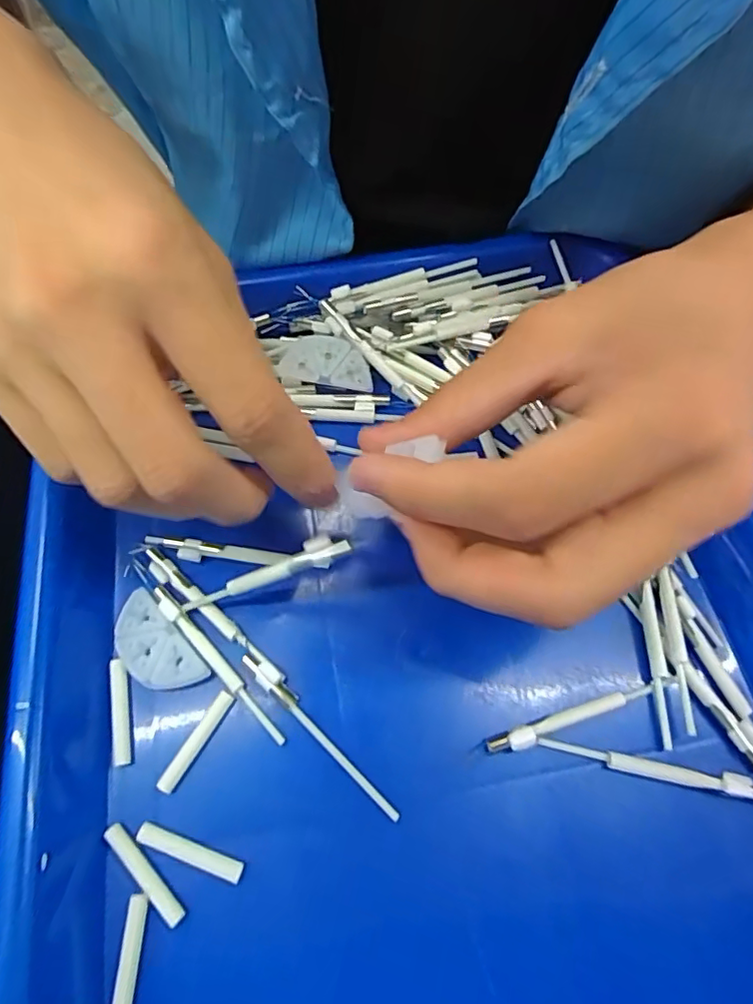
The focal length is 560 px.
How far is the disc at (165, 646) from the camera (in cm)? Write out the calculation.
Edge pixels: (132, 591), (204, 682)
True span ≈ 4.0 cm
Span in pixels = √((204 - 132)² + (682 - 591)²) = 116 px
Depth = focal length × true span / span in pixels = 560 × 4.0 / 116 = 19.3 cm
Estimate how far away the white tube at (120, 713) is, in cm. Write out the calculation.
Edge pixels: (119, 659), (122, 767)
True span ≈ 3.6 cm
Span in pixels = √((122 - 119)² + (767 - 659)²) = 108 px
Depth = focal length × true span / span in pixels = 560 × 3.6 / 108 = 18.7 cm
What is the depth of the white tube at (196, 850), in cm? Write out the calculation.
Edge pixels: (138, 831), (242, 875)
True span ≈ 3.4 cm
Span in pixels = √((242 - 138)² + (875 - 831)²) = 113 px
Depth = focal length × true span / span in pixels = 560 × 3.4 / 113 = 16.8 cm
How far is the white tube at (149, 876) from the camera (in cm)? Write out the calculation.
Edge pixels: (109, 827), (179, 923)
True span ≈ 3.6 cm
Span in pixels = √((179 - 109)² + (923 - 827)²) = 119 px
Depth = focal length × true span / span in pixels = 560 × 3.6 / 119 = 16.9 cm
